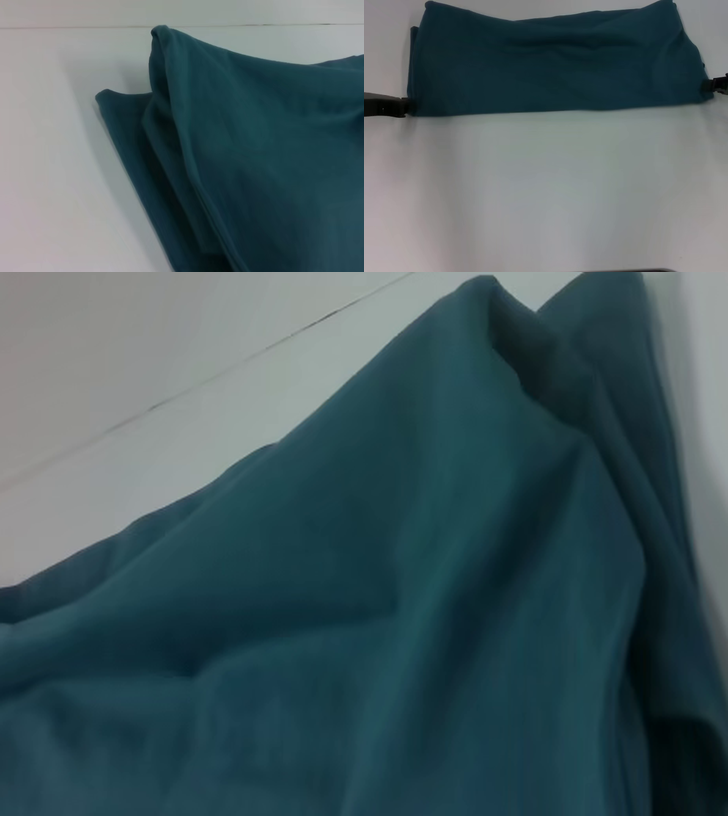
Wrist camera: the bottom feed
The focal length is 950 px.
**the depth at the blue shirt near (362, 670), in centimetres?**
30 centimetres

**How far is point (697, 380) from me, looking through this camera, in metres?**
0.28 metres

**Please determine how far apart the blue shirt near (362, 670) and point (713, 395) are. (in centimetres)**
13 centimetres

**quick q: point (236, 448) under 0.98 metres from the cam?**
Yes

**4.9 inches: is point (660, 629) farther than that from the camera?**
Yes

